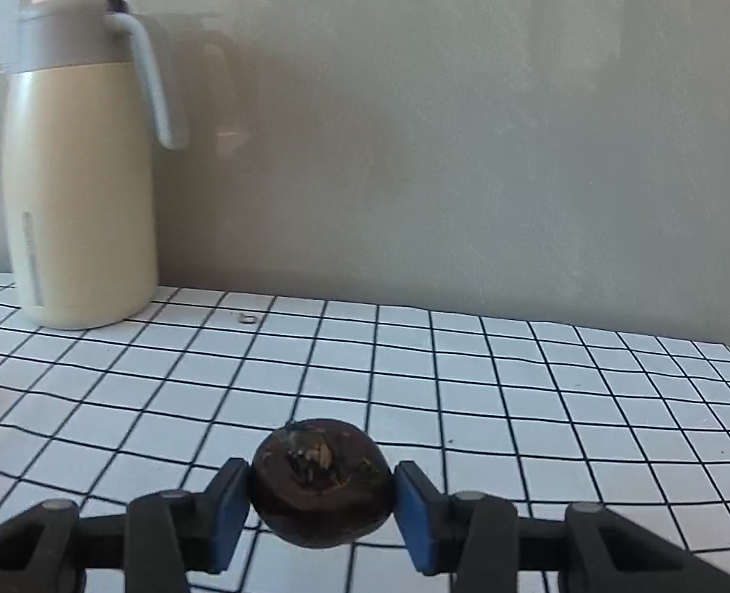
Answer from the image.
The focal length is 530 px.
- Can you tell how much farther the camera is from the surface at (125, 395) than from the surface at (424, 515)?
- 9.1 inches
- Camera-to-surface at (76, 17) range?
- 12.7 inches
- Compared with the surface at (606, 176), is the surface at (162, 347) farther from the camera? True or false?
- false
- How far off is the surface at (556, 2) from whoever took this picture?
- 16.1 inches
- Tell me how far into the scene the surface at (443, 308) sits, measured from the camera.
- 20.4 inches
